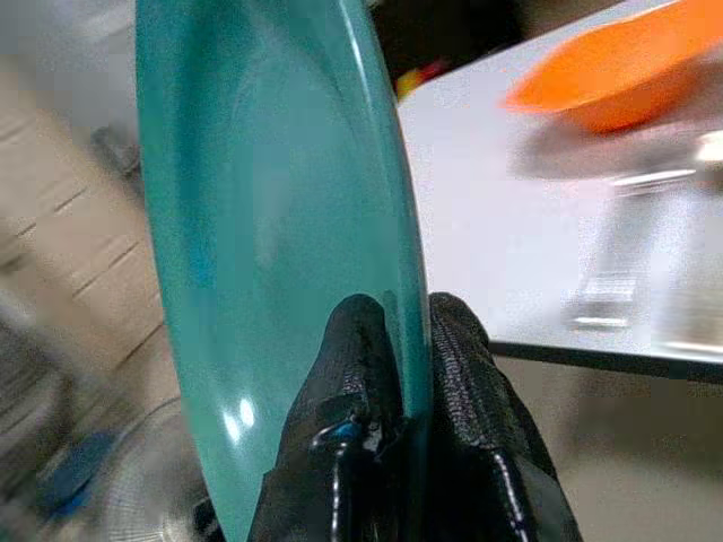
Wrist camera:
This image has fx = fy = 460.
Input: Let me know the depth of the spot at [181, 359]. Give it in millimetres. A rough figure will do. Use a full sentence.
Output: Relative to the camera, the spot at [181, 359] sits at a depth of 216 mm.
Input: I'm wondering how far the spot at [420, 427] is from the spot at [264, 96]. Give it in millimetres. A rough figure will do. Use a full sentence.
Output: A straight line from the spot at [264, 96] to the spot at [420, 427] would be 111 mm long.
Input: The spot at [264, 96] or the spot at [211, 465], farther from camera? Use a full sentence.
Output: Given the spot at [264, 96] and the spot at [211, 465], the farther one from the lens is the spot at [211, 465].
Input: farther from camera: the spot at [247, 86] or the spot at [201, 453]? Use a full sentence.
Output: Between the spot at [247, 86] and the spot at [201, 453], the greater distance from the camera belongs to the spot at [201, 453].
Input: Less than 60 mm between the lens and the spot at [175, 28]?
Output: No.
Input: I'm checking: the spot at [420, 427] further than 91 mm from the camera?
Output: No.
